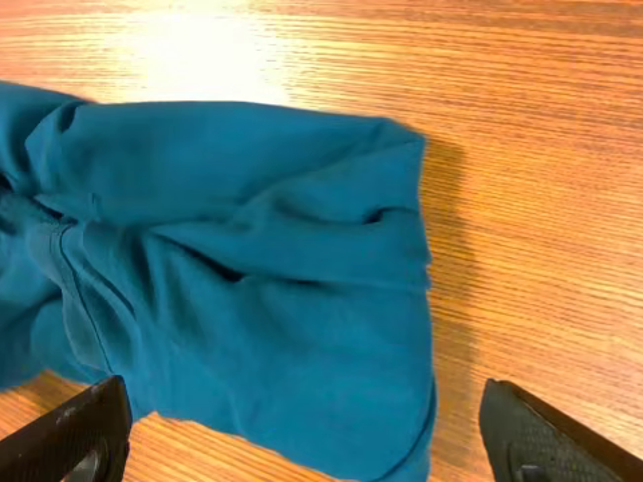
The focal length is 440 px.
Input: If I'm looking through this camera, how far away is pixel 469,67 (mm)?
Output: 219 millimeters.
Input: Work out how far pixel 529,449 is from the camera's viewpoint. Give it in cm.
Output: 7.7 centimeters.
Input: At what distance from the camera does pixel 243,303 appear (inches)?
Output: 9.7 inches.
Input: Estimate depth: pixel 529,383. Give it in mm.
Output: 230 millimeters.
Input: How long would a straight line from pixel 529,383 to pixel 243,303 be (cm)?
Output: 16.1 centimeters.
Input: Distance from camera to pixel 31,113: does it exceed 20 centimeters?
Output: Yep.
